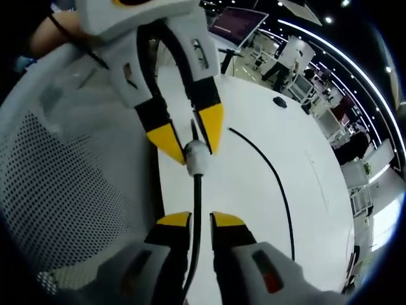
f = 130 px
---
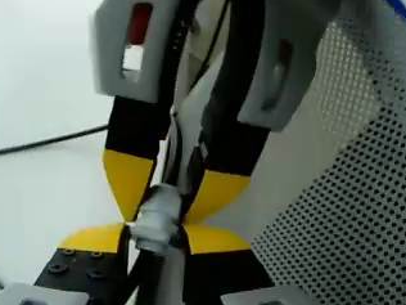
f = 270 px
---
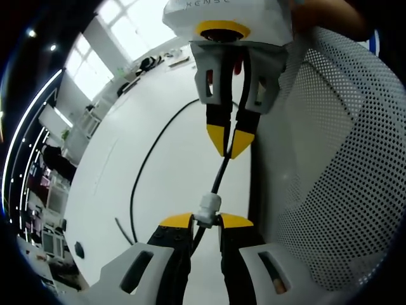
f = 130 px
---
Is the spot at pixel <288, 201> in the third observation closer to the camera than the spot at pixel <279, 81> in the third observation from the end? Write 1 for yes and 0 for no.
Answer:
1
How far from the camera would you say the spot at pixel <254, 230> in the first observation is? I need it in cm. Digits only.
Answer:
22.2
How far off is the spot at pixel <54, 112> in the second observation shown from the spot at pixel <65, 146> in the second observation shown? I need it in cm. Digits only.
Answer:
5.3
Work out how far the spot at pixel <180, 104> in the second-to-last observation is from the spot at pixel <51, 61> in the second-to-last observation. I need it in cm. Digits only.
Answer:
20.3
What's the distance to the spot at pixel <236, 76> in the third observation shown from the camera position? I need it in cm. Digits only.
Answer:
42.6
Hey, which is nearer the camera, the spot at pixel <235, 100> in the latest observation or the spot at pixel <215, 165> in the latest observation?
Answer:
spot at pixel <215, 165> in the latest observation
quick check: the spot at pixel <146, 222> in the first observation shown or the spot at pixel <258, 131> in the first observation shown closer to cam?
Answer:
spot at pixel <146, 222> in the first observation shown
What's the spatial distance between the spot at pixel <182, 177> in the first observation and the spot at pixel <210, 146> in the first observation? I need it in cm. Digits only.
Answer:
14.2
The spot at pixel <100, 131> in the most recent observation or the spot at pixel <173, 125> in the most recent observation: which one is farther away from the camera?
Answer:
spot at pixel <100, 131> in the most recent observation
